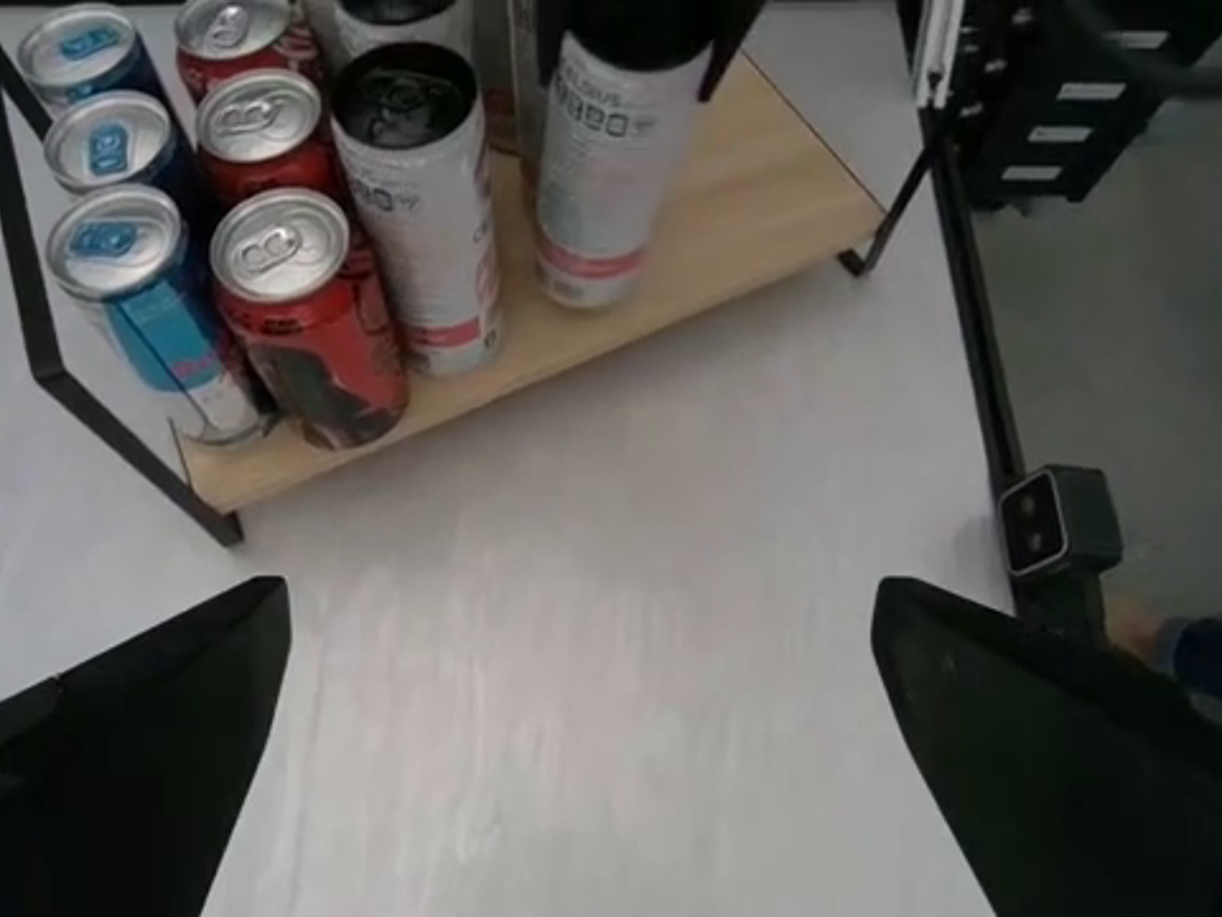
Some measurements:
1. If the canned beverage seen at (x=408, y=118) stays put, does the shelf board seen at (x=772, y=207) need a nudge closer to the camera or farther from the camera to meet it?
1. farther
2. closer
2.
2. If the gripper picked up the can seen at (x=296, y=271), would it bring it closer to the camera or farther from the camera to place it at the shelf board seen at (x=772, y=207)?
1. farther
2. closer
1.
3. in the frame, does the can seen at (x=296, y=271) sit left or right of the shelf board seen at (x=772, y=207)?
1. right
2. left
2.
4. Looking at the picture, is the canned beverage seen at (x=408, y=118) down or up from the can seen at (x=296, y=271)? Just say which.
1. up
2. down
1.
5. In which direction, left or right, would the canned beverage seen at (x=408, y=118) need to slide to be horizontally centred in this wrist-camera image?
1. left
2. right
2.
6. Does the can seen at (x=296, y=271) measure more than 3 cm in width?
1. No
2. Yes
2.
